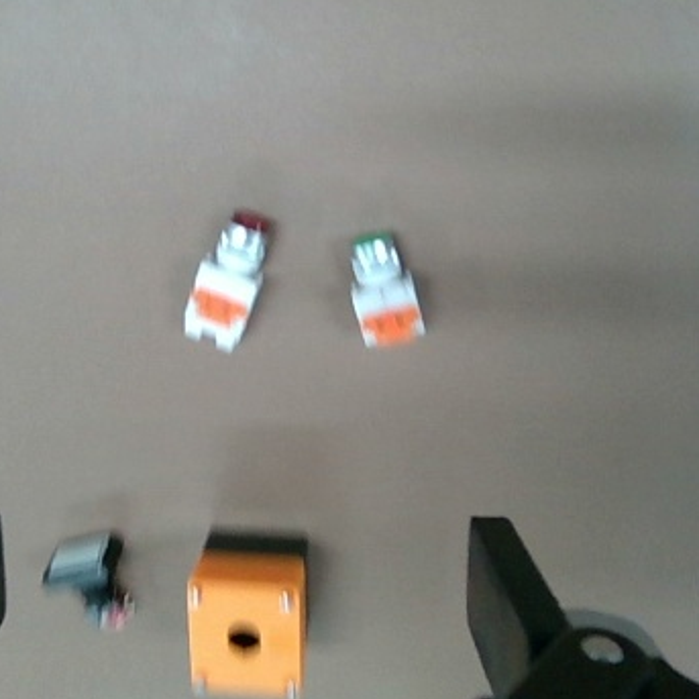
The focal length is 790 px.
Find how much the orange box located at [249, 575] is above or below the end effector axis, per the wrist camera. (Unit: centimetres) Return JSON. Count up as positive.
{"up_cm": -16.6}
how far till the fingertips are even with the orange box
(Unit: centimetres) Return JSON.
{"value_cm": 32.4}
